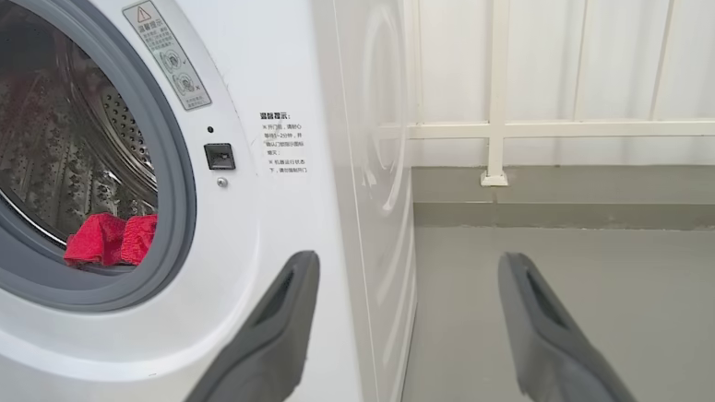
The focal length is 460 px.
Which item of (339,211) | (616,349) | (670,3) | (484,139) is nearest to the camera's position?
(339,211)

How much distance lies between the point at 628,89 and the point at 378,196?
1032 millimetres

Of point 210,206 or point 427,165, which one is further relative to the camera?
point 427,165

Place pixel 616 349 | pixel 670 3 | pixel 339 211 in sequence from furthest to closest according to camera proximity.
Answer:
pixel 670 3 > pixel 616 349 > pixel 339 211

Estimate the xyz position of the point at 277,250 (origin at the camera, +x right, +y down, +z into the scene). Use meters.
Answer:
(-0.066, 0.042, 0.378)

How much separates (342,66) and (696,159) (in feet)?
4.418

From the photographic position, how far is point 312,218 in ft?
1.179

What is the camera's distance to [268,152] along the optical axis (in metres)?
0.343

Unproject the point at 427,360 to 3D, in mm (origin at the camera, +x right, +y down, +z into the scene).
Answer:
(122, 282, 767)

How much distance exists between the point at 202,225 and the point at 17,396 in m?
0.376

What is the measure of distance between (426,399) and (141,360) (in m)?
0.419

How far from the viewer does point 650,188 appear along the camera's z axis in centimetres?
116.1

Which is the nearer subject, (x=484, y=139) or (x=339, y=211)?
(x=339, y=211)

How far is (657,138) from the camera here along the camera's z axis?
1.252m

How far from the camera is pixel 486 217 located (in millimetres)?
1205

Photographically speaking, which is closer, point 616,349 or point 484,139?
point 616,349

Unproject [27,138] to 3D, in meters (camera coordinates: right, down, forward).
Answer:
(-0.483, -0.090, 0.695)

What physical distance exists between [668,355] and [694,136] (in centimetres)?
81.2

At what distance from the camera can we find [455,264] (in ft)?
3.460

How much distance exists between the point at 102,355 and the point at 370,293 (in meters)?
0.309

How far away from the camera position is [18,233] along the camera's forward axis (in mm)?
543

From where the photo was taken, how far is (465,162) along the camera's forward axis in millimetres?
1393

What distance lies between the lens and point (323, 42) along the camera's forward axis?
1.037ft
